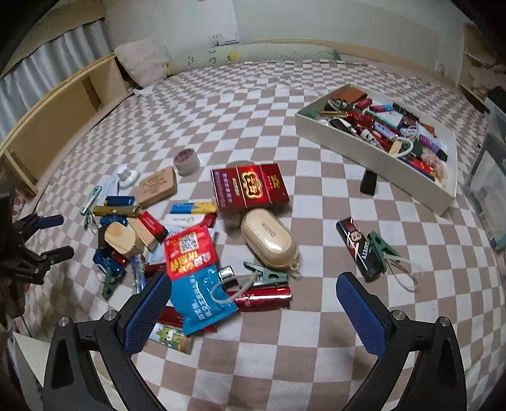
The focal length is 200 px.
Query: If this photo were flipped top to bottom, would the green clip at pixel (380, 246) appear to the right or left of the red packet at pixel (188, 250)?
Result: right
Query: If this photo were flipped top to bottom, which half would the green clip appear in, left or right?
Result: right
